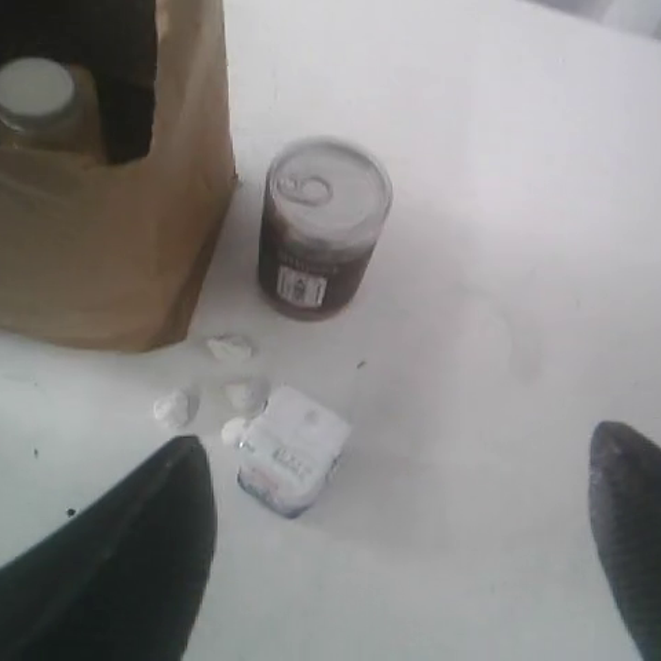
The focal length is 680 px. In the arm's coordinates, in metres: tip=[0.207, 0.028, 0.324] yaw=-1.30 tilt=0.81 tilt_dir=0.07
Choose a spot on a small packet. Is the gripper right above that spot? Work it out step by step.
Small packet: pixel (291, 446)
Where the gripper would land: (267, 579)
Gap right in the picture ≈ -0.001 m
Gap up in the picture ≈ 0.055 m
Picture right, in the arm's axes = (cos(yaw), sin(yaw)) = (cos(-1.30), sin(-1.30)) = (0.267, -0.964)
Picture up, in the arm's axes = (-sin(yaw), cos(yaw)) = (0.964, 0.267)
Move = gap right × picture right + gap up × picture up = -0.001 × (0.267, -0.964) + 0.055 × (0.964, 0.267) = (0.053, 0.016) m
New position = tip + move = (0.207, 0.028) + (0.053, 0.016) = (0.260, 0.044) m
Length of the move = √(0.053² + 0.016²) = 0.055 m
Lined up (within 0.02 m)? 0.055 ≥ 0.02, so no
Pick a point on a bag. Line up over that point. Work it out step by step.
Bag: pixel (102, 234)
Where the gripper would land: (267, 579)
Gap right in the picture ≈ -0.089 m
Gap up in the picture ≈ 0.118 m
Picture right, in the arm's axes = (cos(yaw), sin(yaw)) = (cos(-1.30), sin(-1.30)) = (0.267, -0.964)
Picture up, in the arm's axes = (-sin(yaw), cos(yaw)) = (0.964, 0.267)
Move = gap right × picture right + gap up × picture up = -0.089 × (0.267, -0.964) + 0.118 × (0.964, 0.267) = (0.090, 0.117) m
New position = tip + move = (0.207, 0.028) + (0.090, 0.117) = (0.297, 0.145) m
Length of the move = √(0.090² + 0.117²) = 0.148 m
Lined up before moving (within 0.02 m)? 0.148 ≥ 0.02, so no
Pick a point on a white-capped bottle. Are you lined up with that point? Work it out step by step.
White-capped bottle: pixel (44, 103)
Where the gripper would land: (267, 579)
Gap right in the picture ≈ -0.132 m
Gap up in the picture ≈ 0.200 m
Picture right, in the arm's axes = (cos(yaw), sin(yaw)) = (cos(-1.30), sin(-1.30)) = (0.267, -0.964)
Picture up, in the arm's axes = (-sin(yaw), cos(yaw)) = (0.964, 0.267)
Move = gap right × picture right + gap up × picture up = -0.132 × (0.267, -0.964) + 0.200 × (0.964, 0.267) = (0.158, 0.181) m
New position = tip + move = (0.207, 0.028) + (0.158, 0.181) = (0.365, 0.209) m
Length of the move = √(0.158² + 0.181²) = 0.240 m
Lined up (within 0.02 m)? 0.240 ≥ 0.02, so no
